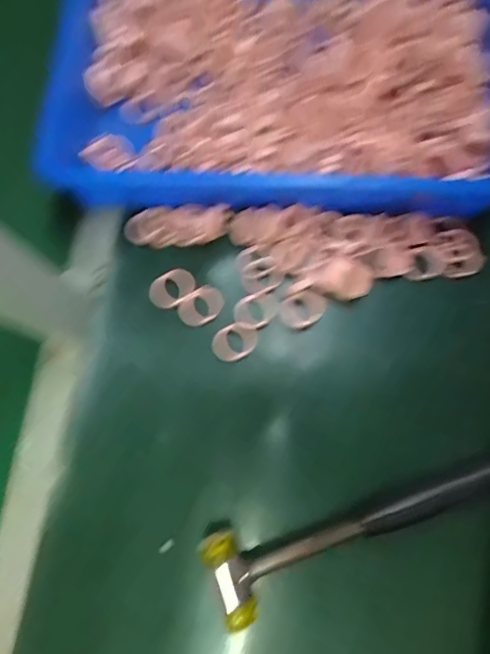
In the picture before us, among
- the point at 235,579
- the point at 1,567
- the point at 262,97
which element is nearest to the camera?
the point at 235,579

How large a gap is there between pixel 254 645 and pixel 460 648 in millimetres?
154

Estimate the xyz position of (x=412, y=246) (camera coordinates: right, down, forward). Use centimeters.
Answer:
(13.9, -6.7, 34.5)

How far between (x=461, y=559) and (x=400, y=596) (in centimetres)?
5.6

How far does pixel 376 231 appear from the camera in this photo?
348mm

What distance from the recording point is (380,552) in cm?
34.1

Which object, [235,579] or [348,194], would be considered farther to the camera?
[348,194]

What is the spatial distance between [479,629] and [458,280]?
0.880 feet

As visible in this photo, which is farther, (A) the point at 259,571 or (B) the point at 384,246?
(B) the point at 384,246

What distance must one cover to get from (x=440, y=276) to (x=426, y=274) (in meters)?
0.014

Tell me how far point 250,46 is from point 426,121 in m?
0.165

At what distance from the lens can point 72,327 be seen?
12.92 inches

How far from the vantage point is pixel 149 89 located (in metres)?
0.384

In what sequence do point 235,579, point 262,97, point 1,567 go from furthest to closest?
1. point 262,97
2. point 1,567
3. point 235,579

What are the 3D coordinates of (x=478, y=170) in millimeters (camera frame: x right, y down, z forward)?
(194, -130, 345)

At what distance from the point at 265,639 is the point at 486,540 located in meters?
0.187

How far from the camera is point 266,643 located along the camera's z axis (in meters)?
0.321

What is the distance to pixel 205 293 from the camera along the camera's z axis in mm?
342

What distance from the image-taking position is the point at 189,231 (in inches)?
13.57

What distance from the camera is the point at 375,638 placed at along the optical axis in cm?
32.3

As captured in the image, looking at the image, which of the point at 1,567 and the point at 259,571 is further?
the point at 1,567

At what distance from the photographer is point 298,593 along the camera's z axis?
337 mm

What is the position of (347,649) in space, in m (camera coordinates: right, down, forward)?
(0.079, 0.249, 0.321)
